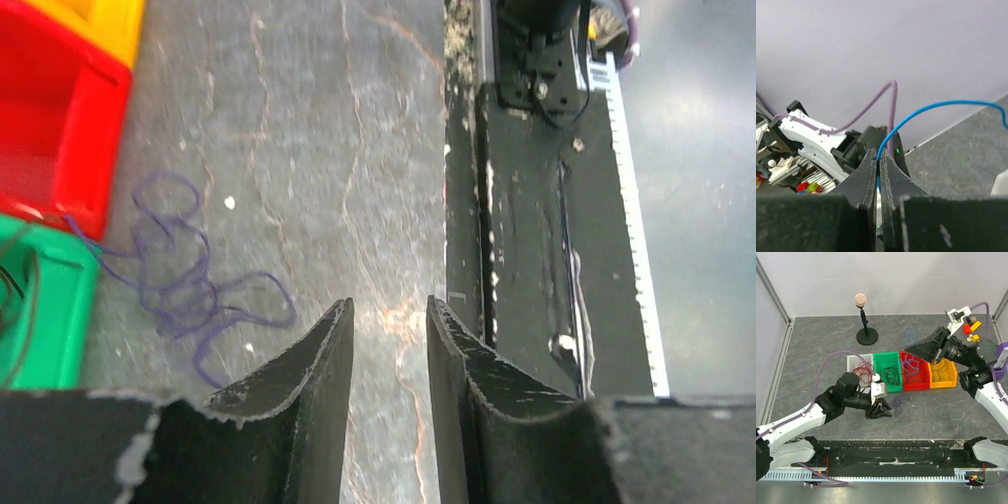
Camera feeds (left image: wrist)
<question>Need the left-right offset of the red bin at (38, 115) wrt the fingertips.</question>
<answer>Probably 23.4 centimetres to the left.</answer>
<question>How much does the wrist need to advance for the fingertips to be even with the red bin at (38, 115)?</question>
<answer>About 18.0 centimetres, forward only.</answer>
